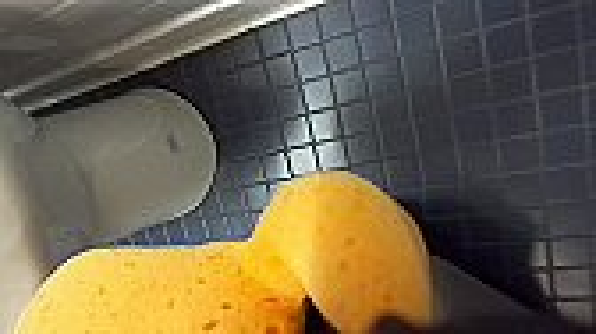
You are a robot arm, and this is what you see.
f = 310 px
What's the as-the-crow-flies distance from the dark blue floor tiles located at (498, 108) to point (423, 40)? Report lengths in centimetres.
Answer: Somewhere around 14.0 cm.
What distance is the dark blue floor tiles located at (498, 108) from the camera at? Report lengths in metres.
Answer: I'd estimate 0.429 m.
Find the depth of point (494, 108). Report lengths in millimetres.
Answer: It's about 431 mm away.
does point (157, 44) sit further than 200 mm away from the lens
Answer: yes
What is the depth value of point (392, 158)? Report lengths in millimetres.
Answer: Its depth is about 491 mm.
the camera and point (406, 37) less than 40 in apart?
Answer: yes
